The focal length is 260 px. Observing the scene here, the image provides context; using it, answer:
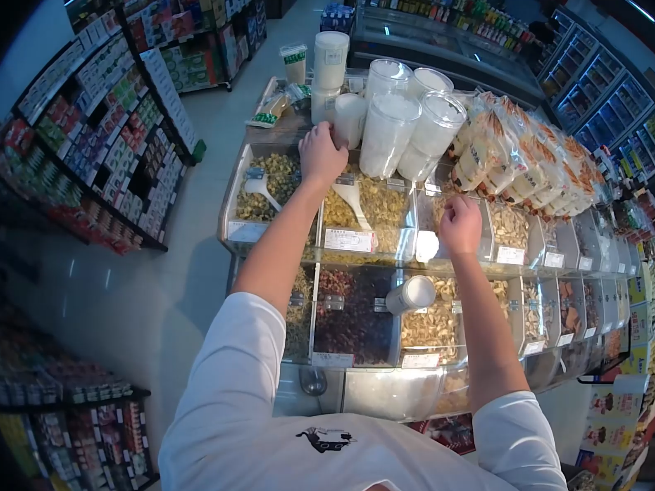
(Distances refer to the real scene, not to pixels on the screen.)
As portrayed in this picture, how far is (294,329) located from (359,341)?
0.155m

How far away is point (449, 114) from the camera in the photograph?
36.4cm

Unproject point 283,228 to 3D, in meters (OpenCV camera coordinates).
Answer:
(-0.067, -0.026, 0.384)

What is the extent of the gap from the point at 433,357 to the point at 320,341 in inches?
10.81

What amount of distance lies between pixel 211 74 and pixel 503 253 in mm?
2996

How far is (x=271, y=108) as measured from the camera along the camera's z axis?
23.75 inches

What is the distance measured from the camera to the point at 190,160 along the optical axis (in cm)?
187.6

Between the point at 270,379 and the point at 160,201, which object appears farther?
the point at 160,201

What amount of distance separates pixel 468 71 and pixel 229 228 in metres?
2.916

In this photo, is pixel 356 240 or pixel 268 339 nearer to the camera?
pixel 268 339

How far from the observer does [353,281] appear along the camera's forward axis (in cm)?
62.2

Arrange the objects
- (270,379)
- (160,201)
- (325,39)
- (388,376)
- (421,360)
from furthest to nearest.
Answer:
(160,201) → (388,376) → (421,360) → (325,39) → (270,379)

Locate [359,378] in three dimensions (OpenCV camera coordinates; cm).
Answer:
(10.1, 43.9, 75.2)

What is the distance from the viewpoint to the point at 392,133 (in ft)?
1.283

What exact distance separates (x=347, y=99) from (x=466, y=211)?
320 millimetres

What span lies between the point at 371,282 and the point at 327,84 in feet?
1.574

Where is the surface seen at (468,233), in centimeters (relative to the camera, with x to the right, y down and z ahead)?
(27.4, -2.4, 44.1)

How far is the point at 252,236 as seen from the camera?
19.14 inches

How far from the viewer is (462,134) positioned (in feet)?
1.590

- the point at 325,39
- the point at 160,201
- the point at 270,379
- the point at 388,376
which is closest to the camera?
the point at 270,379

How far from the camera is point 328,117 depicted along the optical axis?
20.60 inches

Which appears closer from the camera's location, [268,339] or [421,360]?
[268,339]

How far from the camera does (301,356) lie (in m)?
0.585
